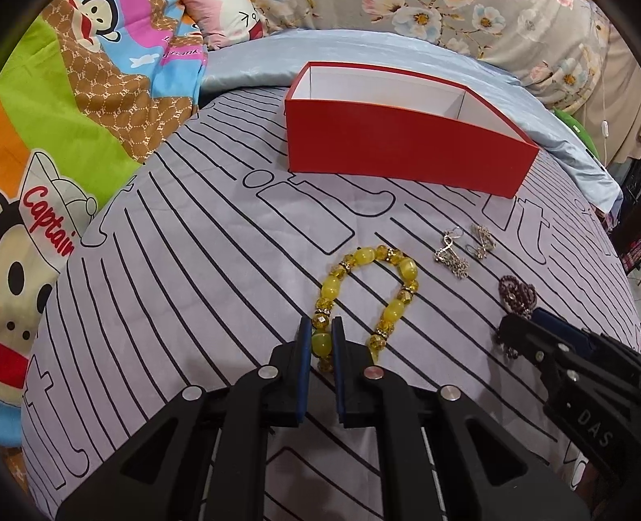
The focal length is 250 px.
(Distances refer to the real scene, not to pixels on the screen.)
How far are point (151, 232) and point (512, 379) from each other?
270 millimetres

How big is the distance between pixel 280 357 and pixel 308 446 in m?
0.051

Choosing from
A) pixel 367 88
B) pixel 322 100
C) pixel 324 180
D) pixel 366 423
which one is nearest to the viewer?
pixel 366 423

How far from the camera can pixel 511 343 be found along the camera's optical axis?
10.8 centimetres

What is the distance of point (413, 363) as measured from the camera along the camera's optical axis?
0.388 ft

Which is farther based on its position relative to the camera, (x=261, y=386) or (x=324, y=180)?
(x=324, y=180)

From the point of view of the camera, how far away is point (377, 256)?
0.506 ft

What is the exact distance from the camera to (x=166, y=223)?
164 millimetres

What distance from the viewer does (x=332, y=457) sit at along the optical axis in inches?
3.55

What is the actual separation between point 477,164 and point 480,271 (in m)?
0.096

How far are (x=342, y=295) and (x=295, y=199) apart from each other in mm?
83

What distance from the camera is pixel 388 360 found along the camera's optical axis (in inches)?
4.70

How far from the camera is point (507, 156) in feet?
0.520

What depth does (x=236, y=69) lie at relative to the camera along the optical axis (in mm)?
325

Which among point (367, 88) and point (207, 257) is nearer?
point (207, 257)

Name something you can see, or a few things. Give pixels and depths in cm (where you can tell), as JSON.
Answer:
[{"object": "open red box", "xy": [401, 138], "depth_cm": 16.5}, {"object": "yellow bead bracelet", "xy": [375, 288]}, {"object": "cartoon-print blanket", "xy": [57, 138]}]

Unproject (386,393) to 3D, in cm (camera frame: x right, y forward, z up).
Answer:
(2.1, 6.8, -4.1)

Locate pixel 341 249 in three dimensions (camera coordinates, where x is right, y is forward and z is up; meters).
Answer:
(0.014, 0.158, 0.007)
